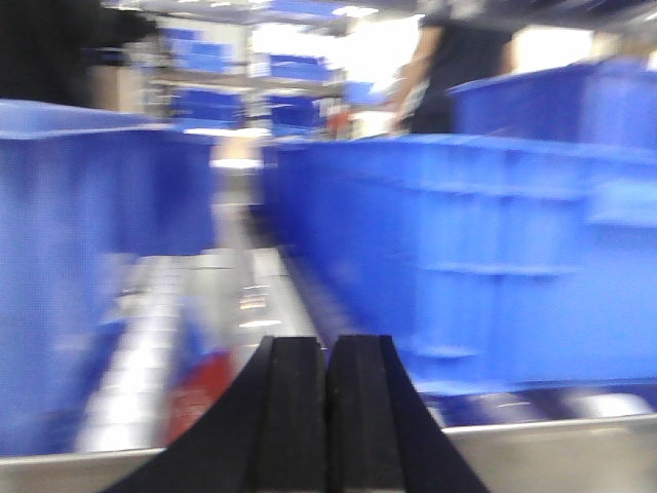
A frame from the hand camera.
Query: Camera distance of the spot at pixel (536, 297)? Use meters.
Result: 0.344 meters
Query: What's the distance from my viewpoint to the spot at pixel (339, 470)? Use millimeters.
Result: 72 millimeters
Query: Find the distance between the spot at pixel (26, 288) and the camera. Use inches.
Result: 10.2 inches
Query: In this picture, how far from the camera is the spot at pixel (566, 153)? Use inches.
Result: 12.5 inches
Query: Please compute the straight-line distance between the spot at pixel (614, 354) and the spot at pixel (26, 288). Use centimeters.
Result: 38.6 centimeters
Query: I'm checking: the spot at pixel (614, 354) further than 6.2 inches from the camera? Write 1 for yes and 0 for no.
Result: 1
